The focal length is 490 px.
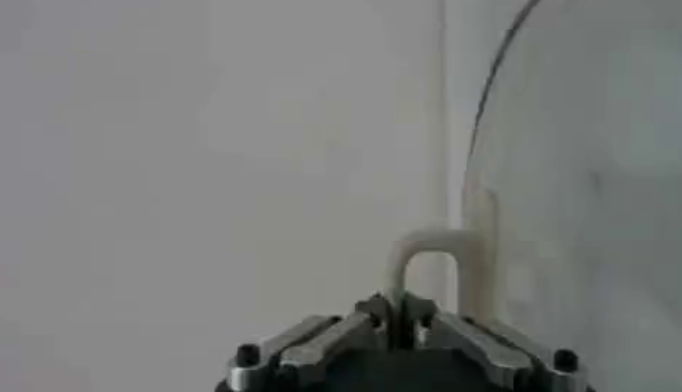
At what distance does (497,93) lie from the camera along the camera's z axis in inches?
14.42

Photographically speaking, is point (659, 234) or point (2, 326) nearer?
point (659, 234)

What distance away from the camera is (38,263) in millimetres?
492

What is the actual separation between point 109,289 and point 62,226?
3.00 inches

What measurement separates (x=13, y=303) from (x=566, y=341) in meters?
0.506

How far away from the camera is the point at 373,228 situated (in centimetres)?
50.3

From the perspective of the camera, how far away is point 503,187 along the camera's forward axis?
1.218ft

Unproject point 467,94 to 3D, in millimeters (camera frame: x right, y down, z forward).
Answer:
(120, -96, 449)

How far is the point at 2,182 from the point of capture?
47.5 cm

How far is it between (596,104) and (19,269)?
1.721ft

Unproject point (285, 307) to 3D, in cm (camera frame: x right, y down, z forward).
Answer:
(-5.7, 11.6, 51.4)

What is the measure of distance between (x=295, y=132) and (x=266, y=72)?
2.51 inches

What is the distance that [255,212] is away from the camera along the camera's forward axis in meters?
0.493

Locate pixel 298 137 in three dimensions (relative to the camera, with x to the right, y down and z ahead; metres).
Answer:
(-0.041, -0.058, 0.481)

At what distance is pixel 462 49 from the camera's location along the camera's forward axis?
1.462 feet

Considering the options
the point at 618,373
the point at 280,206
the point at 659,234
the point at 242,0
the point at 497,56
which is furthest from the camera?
the point at 280,206

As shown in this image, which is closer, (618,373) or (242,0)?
(618,373)

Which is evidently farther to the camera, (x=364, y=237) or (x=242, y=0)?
(x=364, y=237)

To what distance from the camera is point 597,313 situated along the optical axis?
0.821 feet

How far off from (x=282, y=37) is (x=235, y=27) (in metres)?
0.044

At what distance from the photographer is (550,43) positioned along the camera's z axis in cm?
27.5

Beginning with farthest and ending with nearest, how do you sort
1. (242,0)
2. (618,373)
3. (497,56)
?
1. (242,0)
2. (497,56)
3. (618,373)

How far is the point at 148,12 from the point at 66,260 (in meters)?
0.254
